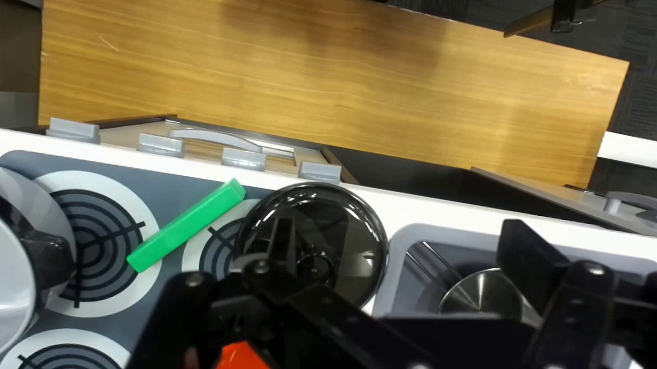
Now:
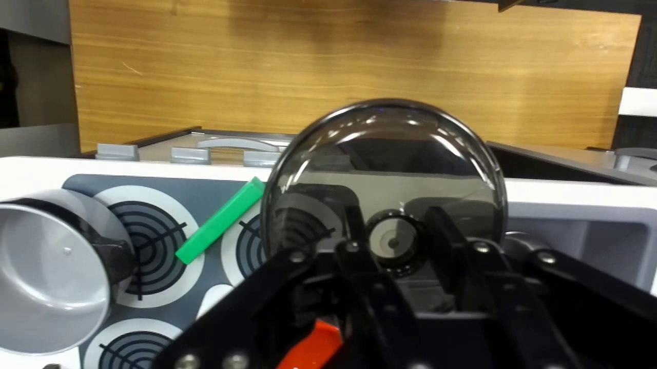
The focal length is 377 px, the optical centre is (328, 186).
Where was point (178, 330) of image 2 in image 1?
[119, 346]
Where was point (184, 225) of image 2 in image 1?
[141, 225]
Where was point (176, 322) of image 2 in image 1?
[117, 336]
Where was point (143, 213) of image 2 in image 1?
[94, 205]
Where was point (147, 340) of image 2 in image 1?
[79, 355]
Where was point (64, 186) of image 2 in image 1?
[1, 164]
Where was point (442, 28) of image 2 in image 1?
[441, 47]
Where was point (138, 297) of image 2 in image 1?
[75, 304]
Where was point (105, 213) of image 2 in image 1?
[46, 202]
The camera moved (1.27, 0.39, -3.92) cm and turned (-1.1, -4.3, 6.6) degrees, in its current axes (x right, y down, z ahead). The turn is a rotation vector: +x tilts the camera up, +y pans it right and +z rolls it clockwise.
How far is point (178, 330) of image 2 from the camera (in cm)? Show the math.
In image 1: (119, 346)
Lens distortion: small
Corrected for the turn = (119, 346) rotated by (1.1, 4.3, -6.6) degrees = (174, 352)
Parallax in y = 352 - 330 = 22 px
Pixels from centre = 352 - 186 = 166 px
Depth = (focal length · move down - pixels from centre · move ahead) / parallax = (377 · 0.39 - 166 · (-3.92)) / 22 = (147.03 - (-650.72)) / 22 = 797.75 / 22 = 36.3 cm
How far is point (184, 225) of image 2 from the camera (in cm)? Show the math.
In image 1: (141, 225)
Lens distortion: small
Corrected for the turn = (141, 225) rotated by (1.1, 4.3, -6.6) degrees = (180, 235)
Parallax in y = 235 - 225 = 10 px
Pixels from centre = 235 - 186 = 49 px
Depth = (focal length · move down - pixels from centre · move ahead) / parallax = (377 · 0.39 - 49 · (-3.92)) / 10 = (147.03 - (-192.08)) / 10 = 339.11 / 10 = 33.9 cm
